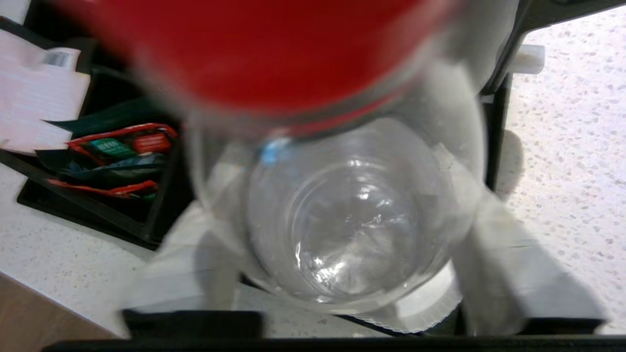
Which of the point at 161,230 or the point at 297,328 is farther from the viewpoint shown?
the point at 297,328

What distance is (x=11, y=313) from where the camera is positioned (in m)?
1.142

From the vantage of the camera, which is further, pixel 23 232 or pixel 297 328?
pixel 23 232

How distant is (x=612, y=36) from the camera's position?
220mm

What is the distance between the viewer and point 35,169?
205 millimetres

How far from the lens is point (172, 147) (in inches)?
6.98

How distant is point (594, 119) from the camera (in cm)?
20.4

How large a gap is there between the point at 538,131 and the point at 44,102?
33.0cm

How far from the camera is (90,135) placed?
0.178 metres

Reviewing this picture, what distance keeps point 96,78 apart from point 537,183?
0.287 metres

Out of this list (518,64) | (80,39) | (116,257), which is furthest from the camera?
(116,257)

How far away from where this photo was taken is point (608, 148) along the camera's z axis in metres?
0.197

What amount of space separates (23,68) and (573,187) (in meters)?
0.363

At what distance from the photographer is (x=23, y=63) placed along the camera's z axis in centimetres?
20.5

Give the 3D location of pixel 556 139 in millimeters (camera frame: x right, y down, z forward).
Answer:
(160, -25, 205)

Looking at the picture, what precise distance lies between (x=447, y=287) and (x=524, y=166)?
9.6 cm

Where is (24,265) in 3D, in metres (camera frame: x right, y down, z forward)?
(-0.243, 0.074, 0.259)

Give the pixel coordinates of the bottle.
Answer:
(352,234)
